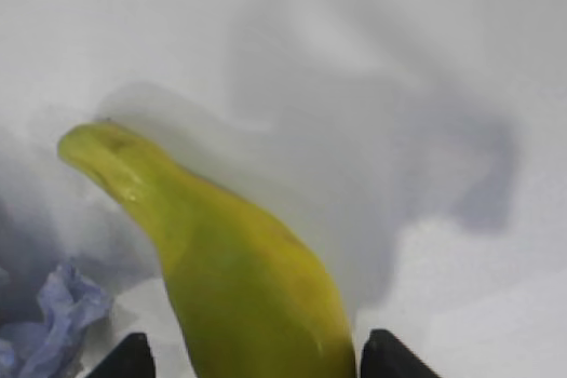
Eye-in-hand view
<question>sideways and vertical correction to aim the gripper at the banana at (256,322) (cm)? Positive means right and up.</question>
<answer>(0.1, 1.5)</answer>
